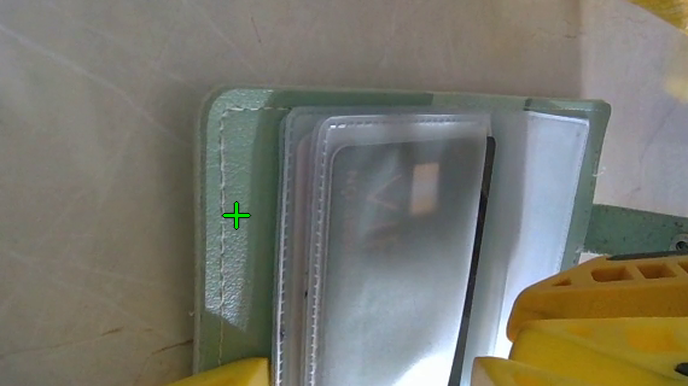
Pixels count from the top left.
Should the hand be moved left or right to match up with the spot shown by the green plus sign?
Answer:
Horizontally, the spot shown by the green plus sign is offset from the gripper to the left.
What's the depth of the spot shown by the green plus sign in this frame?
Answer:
The camera is separated from the spot shown by the green plus sign by 8.0cm.
